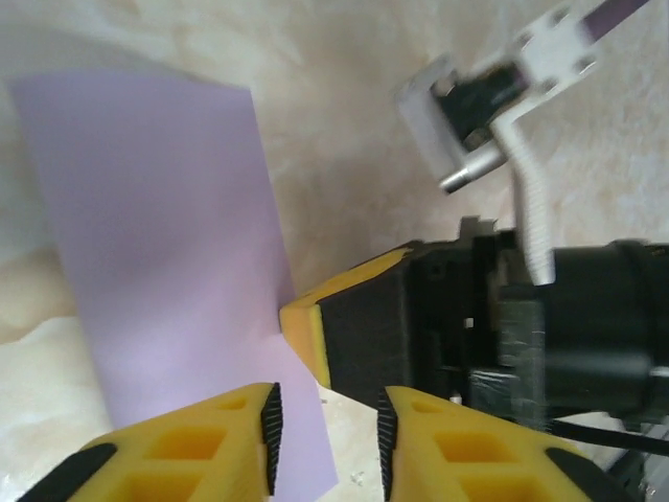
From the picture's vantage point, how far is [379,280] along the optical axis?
139mm

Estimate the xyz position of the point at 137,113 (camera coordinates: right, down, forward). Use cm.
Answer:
(-7.1, -5.2, 15.2)

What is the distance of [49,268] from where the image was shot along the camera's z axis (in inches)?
5.47

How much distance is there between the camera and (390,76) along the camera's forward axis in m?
0.22

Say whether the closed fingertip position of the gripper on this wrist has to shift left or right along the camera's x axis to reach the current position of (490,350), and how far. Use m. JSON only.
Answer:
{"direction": "right", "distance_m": 0.051}

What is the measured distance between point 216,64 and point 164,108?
0.03m

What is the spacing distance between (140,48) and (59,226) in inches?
2.82

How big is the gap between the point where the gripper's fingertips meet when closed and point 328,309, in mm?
58

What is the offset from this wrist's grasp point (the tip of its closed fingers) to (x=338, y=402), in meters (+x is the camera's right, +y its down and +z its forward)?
(0.005, 0.041, 0.115)

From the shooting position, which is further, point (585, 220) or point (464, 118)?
point (585, 220)

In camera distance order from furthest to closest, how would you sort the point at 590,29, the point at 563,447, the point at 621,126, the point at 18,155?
the point at 621,126, the point at 18,155, the point at 590,29, the point at 563,447

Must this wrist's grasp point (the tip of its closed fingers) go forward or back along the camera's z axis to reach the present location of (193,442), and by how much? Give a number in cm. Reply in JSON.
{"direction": "back", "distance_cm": 2.1}

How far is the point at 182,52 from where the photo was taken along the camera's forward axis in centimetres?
16.0

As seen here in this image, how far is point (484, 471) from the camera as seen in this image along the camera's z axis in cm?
5.9

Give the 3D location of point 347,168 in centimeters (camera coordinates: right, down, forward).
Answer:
(1.0, -4.3, 20.6)

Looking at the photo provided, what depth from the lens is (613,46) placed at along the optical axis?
0.36 metres

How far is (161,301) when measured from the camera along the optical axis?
16.0 cm

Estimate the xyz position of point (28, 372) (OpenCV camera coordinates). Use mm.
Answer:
(-101, 40, 137)

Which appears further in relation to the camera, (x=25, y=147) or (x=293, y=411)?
(x=293, y=411)

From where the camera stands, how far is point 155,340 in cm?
15.9

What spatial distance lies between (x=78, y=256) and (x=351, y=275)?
0.10 meters

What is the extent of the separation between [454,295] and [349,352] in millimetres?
43

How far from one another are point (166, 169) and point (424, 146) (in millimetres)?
97

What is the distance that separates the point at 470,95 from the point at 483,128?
10mm

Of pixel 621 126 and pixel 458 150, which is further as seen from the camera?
pixel 621 126

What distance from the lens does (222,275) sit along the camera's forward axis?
6.80 inches

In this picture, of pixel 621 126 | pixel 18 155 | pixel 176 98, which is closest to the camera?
pixel 18 155
